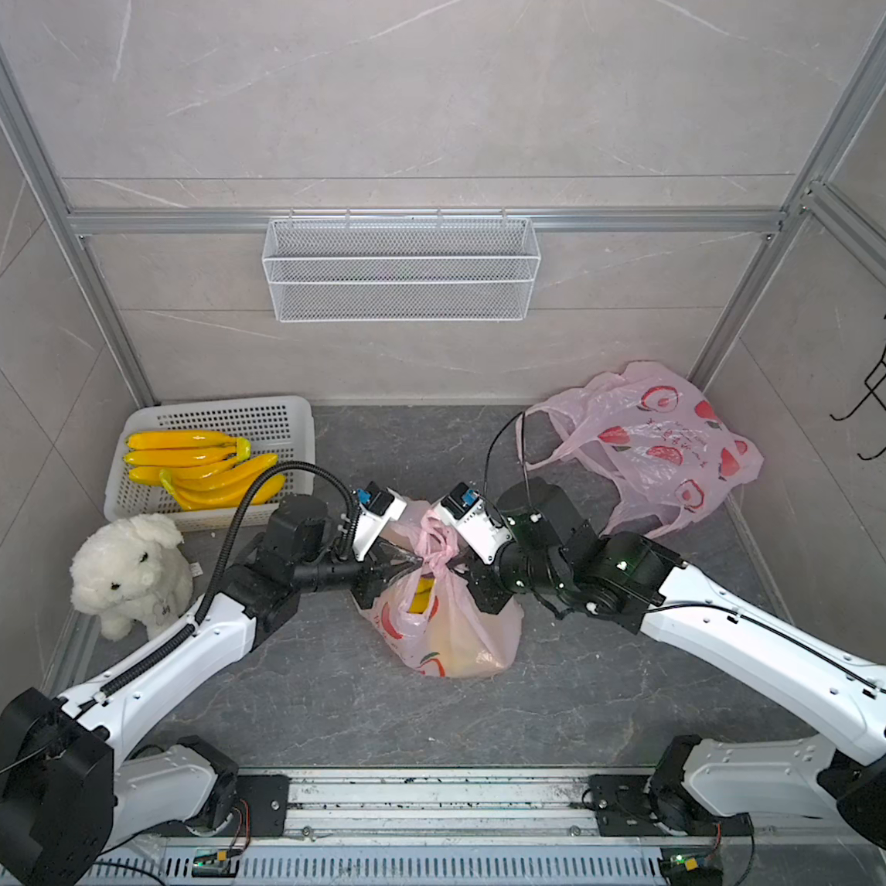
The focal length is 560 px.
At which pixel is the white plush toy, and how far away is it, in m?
(131, 573), 0.777 m
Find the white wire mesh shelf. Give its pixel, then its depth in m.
(328, 282), 1.012 m
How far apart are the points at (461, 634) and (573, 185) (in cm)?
71.8
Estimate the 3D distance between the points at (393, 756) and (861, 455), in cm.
77.5
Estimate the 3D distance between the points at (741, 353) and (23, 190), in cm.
128.4
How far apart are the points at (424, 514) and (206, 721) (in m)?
0.466
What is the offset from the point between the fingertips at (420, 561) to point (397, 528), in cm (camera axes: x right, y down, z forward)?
-3.1, -3.9, 4.1
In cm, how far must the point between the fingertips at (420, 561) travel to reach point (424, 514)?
10.4
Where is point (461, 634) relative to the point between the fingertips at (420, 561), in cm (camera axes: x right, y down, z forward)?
5.6, 10.0, 0.7
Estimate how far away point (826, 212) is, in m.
0.852
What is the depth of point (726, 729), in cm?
81.4
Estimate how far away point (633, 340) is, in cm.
114.9
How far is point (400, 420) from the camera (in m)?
1.207
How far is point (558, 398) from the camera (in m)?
1.160
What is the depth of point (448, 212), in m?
0.929
